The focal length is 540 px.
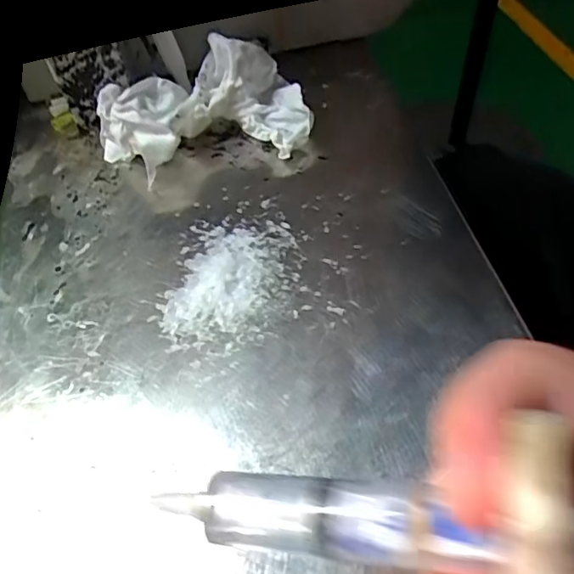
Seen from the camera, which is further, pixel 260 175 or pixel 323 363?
pixel 260 175

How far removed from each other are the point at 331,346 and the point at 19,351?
141mm

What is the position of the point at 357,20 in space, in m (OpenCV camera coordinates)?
(0.042, -0.158, 0.323)

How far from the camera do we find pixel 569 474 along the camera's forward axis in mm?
87

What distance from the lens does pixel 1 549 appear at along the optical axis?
202 mm

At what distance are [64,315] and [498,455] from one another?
0.712ft

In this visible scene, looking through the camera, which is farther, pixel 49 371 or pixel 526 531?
pixel 49 371

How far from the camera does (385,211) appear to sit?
28.0cm

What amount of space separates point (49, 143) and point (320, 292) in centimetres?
20.1

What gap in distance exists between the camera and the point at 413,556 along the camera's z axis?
0.357 feet

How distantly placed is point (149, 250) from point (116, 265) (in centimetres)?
1.8

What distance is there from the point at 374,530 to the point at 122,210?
23.0 cm

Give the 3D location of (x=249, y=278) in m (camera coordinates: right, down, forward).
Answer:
(-0.018, -0.004, 0.260)

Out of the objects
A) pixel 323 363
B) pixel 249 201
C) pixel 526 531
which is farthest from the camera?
pixel 249 201

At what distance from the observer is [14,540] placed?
0.204 m

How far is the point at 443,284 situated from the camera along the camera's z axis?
0.252 metres

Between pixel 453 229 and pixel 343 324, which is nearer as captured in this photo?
pixel 343 324

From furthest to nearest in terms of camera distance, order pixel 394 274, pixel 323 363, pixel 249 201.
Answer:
pixel 249 201
pixel 394 274
pixel 323 363

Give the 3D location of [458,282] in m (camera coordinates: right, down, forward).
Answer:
(0.080, -0.002, 0.252)

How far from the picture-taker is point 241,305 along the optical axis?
0.252 meters

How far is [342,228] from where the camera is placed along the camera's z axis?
27.5 cm

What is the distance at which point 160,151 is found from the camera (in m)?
0.291

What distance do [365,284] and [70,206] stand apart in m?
0.167
